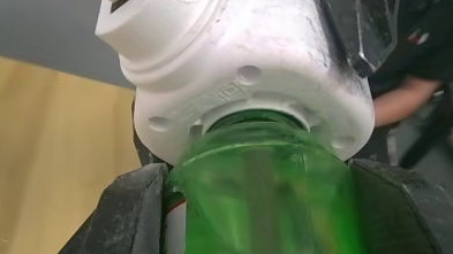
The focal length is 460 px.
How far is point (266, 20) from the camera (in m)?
0.094
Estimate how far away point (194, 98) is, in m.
0.098
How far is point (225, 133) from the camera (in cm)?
9.0
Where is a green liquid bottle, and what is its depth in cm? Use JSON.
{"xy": [262, 235], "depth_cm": 7.5}
